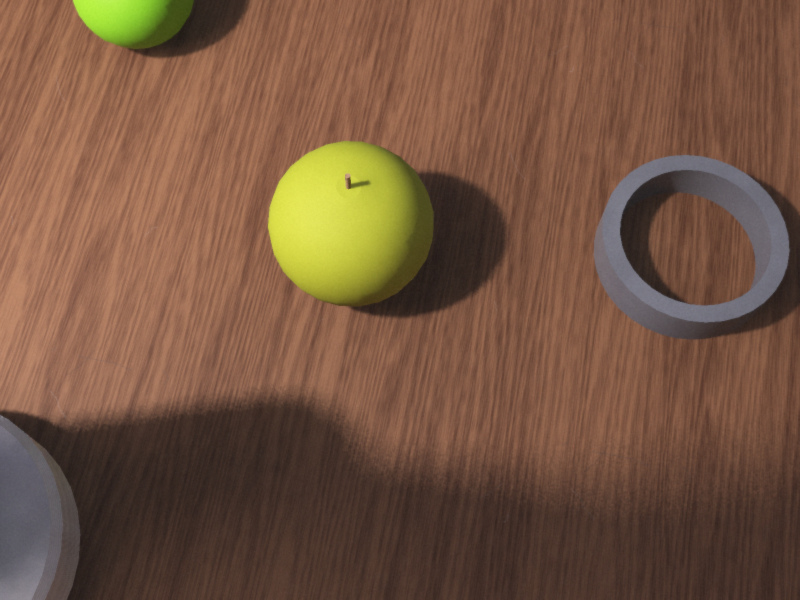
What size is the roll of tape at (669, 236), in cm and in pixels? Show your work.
Real span ≈ 9.3 cm
Opposite edges: (606, 205), (775, 290)
Apparent span = √((775 − 606)² + (290 − 205)²) = 189 px
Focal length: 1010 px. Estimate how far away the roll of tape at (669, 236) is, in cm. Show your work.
Depth = focal length × real span ÷ apparent span = 1010 × 9.3 ÷ 189 = 49.7 cm
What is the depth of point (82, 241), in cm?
52.9
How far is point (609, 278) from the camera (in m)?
0.510
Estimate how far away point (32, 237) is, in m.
0.530
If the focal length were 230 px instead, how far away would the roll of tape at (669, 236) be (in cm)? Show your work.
Depth = focal length × real span ÷ apparent span = 230 × 9.3 ÷ 189 = 11.3 cm
